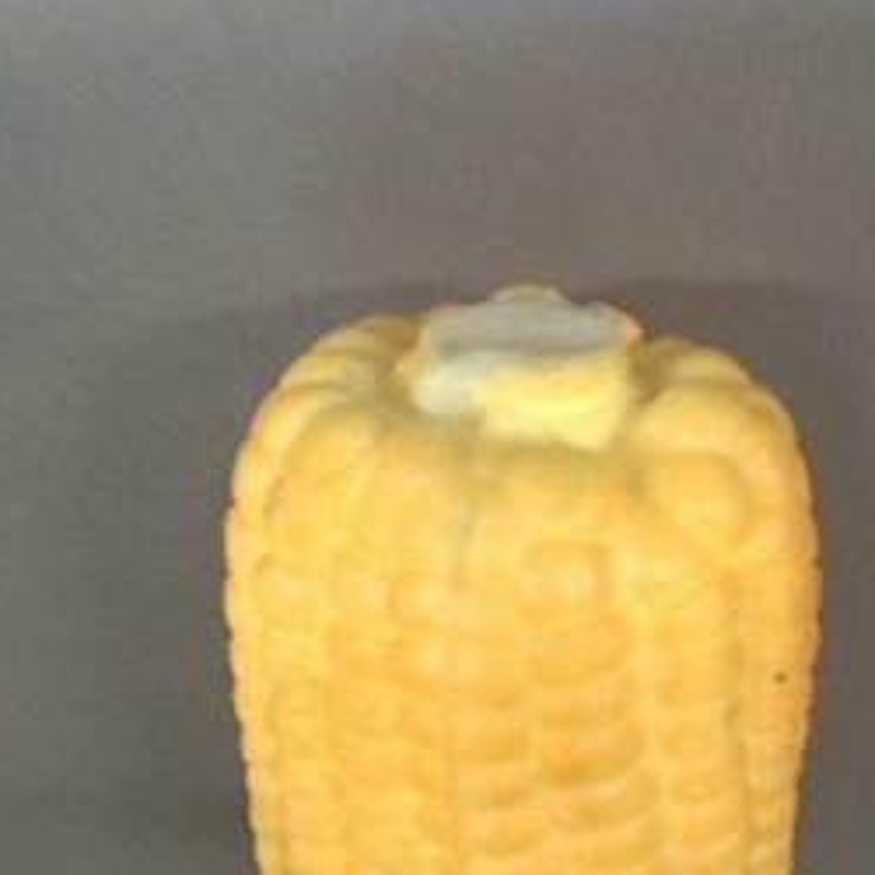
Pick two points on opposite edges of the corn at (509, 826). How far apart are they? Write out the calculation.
Physical span ≈ 4.5 cm
Opposite edges: (253, 826), (792, 826)
Apparent span = 792 - 253 = 539 px
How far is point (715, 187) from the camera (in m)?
0.14
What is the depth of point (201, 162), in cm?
13.4
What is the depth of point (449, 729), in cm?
9.8
